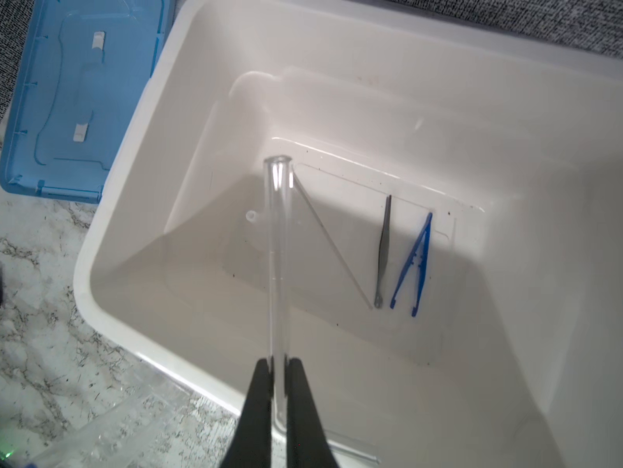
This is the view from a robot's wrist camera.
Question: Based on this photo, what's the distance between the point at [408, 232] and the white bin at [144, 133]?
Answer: They're about 27.4 cm apart.

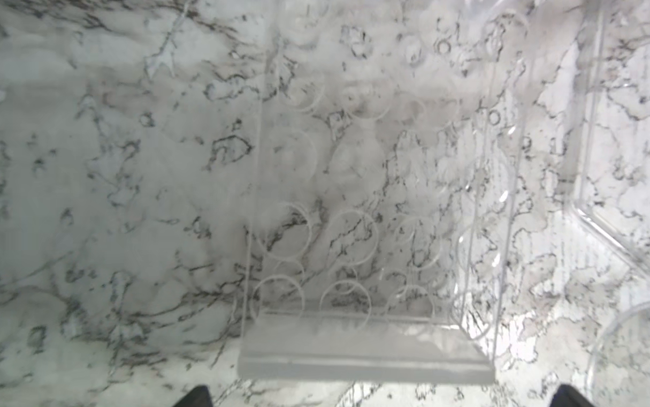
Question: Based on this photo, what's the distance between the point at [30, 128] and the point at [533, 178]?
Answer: They're about 17.7 cm apart.

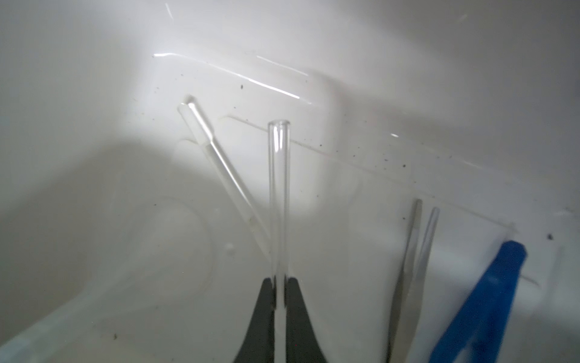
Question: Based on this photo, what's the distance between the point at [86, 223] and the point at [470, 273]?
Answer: They're about 23.3 cm apart.

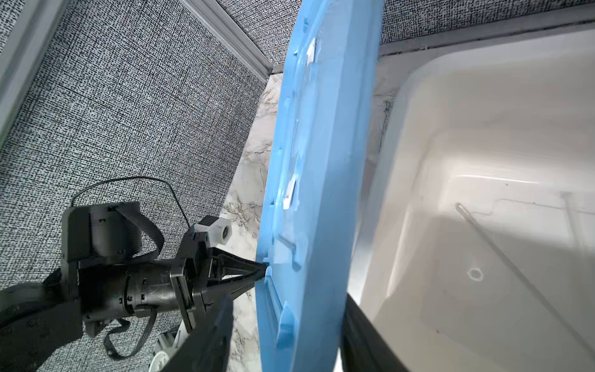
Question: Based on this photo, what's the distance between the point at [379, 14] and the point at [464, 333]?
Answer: They're about 30.4 cm apart.

